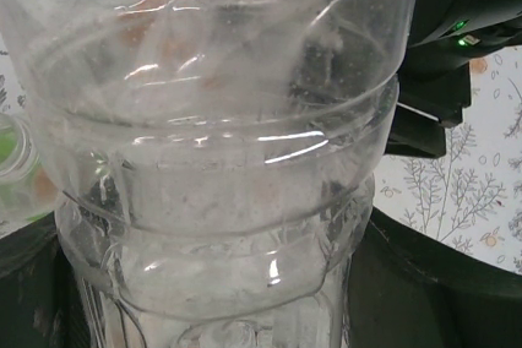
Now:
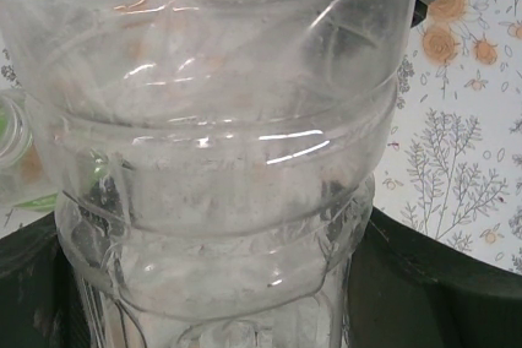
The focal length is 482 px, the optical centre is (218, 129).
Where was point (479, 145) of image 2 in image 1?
[474, 151]
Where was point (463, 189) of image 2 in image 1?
[461, 194]
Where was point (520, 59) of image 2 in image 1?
[510, 66]
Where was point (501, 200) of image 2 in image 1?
[499, 203]
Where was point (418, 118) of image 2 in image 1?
hidden
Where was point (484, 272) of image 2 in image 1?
on the gripper
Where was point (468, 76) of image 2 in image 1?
hidden
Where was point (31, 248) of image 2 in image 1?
on the gripper
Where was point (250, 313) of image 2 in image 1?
moved
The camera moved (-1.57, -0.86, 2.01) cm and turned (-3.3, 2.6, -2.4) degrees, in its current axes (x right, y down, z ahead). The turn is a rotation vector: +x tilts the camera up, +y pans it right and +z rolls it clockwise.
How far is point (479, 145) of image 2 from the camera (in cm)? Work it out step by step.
Match in image 1: (474, 151)
Lens distortion: small
Corrected for the turn = (474, 151) rotated by (3.3, -2.6, 2.4) degrees = (446, 133)
Shift in x = 446 - 479 = -33 px
Pixels from centre = 446 - 218 = 228 px
Depth = (focal length * move right - pixels from centre * move ahead) / shift = (482 * (-1.57) - 228 * 2.01) / (-33) = (-756.74 - 458.28) / (-33) = -1215.02 / (-33) = 36.8 cm
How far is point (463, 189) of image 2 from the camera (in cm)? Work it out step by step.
Match in image 1: (461, 194)
Lens distortion: small
Corrected for the turn = (461, 194) rotated by (3.3, -2.6, 2.4) degrees = (430, 174)
Shift in x = 430 - 463 = -33 px
Pixels from centre = 430 - 218 = 212 px
Depth = (focal length * move right - pixels from centre * move ahead) / shift = (482 * (-1.57) - 212 * 2.01) / (-33) = (-756.74 - 426.12) / (-33) = -1182.86 / (-33) = 35.8 cm
